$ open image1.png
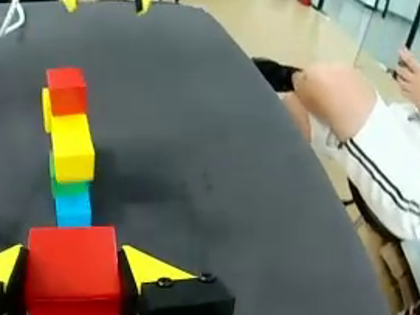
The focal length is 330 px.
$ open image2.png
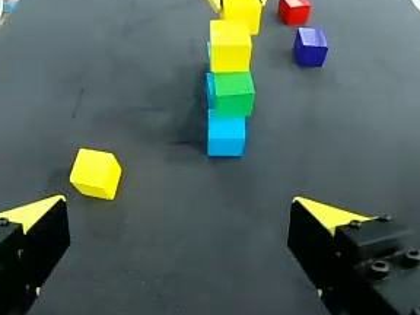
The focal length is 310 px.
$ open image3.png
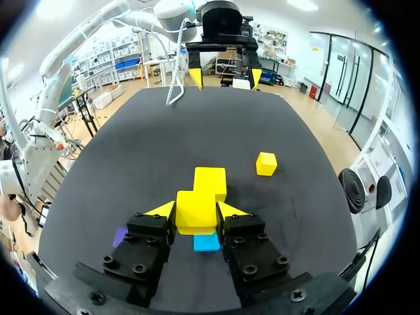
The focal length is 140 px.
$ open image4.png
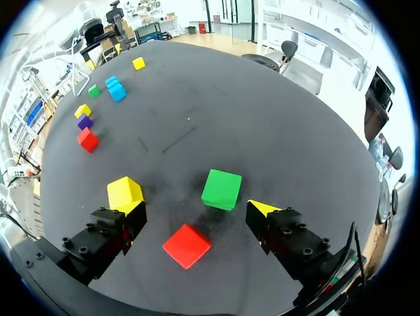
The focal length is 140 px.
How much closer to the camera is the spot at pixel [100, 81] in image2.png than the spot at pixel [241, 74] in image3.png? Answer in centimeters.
181.9 cm

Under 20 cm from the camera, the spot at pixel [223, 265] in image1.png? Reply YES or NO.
NO

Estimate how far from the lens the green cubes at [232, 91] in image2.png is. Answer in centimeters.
23.2 cm

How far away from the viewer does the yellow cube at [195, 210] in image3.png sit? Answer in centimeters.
9.8 cm

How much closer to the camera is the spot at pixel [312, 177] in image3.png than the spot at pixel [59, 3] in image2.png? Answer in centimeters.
16.5 cm

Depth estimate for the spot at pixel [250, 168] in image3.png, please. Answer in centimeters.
24.6 cm

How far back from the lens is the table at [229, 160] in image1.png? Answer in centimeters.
40.3 cm

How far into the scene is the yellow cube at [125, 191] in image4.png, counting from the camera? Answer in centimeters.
11.8 cm

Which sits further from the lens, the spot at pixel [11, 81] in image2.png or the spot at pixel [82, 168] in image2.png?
The spot at pixel [11, 81] in image2.png

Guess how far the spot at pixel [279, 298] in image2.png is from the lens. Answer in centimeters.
21.6 cm

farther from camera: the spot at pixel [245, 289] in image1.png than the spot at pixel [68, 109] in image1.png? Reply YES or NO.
YES

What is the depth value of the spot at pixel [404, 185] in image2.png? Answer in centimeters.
25.5 cm

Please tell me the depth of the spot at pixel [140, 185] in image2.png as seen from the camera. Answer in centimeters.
25.9 cm

